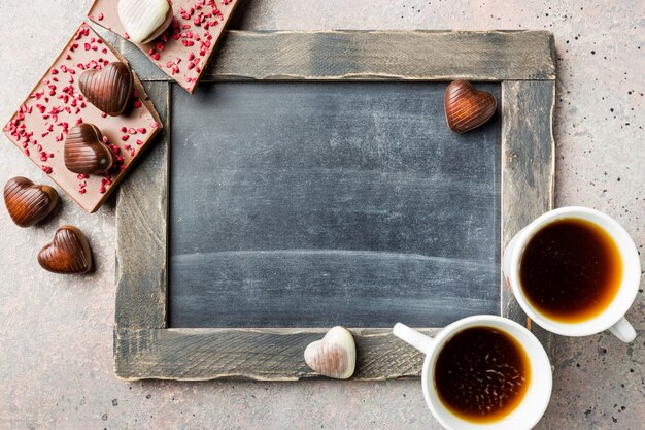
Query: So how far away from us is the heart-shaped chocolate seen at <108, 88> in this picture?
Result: 50.3 cm, roughly.
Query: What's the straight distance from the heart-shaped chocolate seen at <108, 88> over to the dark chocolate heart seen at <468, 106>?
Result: Around 20.4 cm, point to point.
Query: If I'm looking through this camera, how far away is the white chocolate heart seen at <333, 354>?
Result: Looks like 50.6 cm.
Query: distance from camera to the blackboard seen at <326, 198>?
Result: 52.7 cm from the camera.
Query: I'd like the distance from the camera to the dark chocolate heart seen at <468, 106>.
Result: It's roughly 50.6 cm from the lens.
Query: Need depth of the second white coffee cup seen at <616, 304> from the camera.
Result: Roughly 48.1 cm from the viewpoint.
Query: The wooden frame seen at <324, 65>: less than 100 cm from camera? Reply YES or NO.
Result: YES
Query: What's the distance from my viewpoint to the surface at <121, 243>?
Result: Roughly 52.1 cm.
